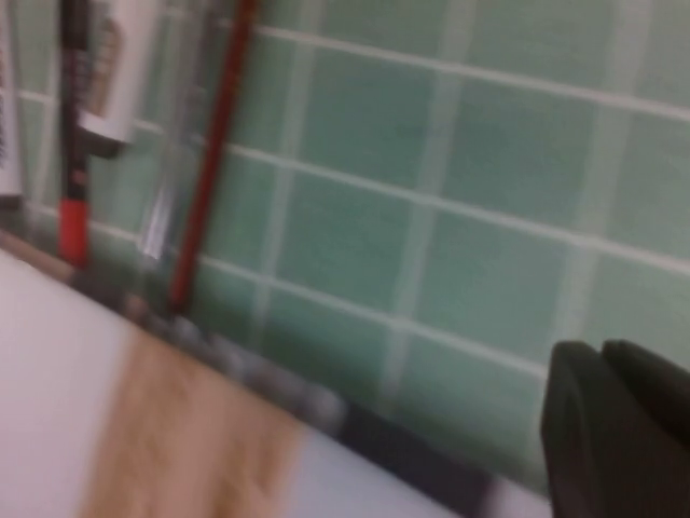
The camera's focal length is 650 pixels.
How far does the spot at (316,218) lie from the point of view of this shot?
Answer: 8.9 in
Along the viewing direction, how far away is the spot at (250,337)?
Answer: 9.3 in
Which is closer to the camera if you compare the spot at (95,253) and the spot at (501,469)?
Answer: the spot at (501,469)
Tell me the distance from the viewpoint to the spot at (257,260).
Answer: 9.2 in
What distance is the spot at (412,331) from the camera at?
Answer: 8.6 in
